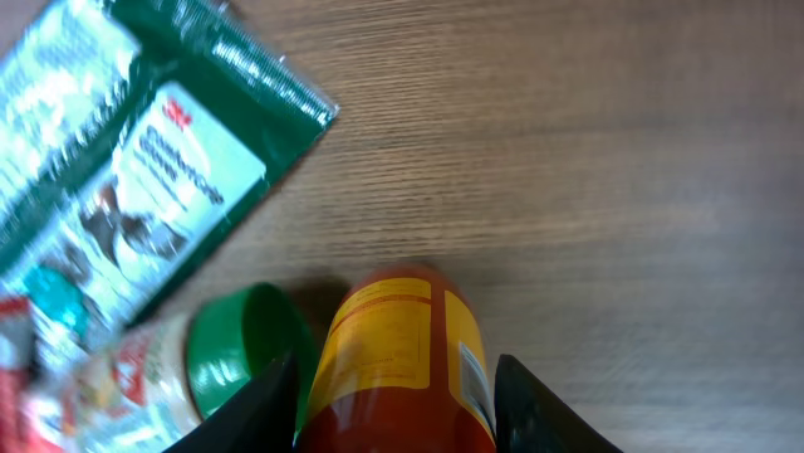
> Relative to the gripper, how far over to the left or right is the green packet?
For the green packet: 11.2cm left.
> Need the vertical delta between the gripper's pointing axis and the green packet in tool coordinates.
Should be 3.7cm up.
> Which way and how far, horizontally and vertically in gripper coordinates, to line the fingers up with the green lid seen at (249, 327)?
It's 5.6cm left and 2.7cm down.
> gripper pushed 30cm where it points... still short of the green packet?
No
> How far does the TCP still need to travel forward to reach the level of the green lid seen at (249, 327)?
That'd be 5.1cm.
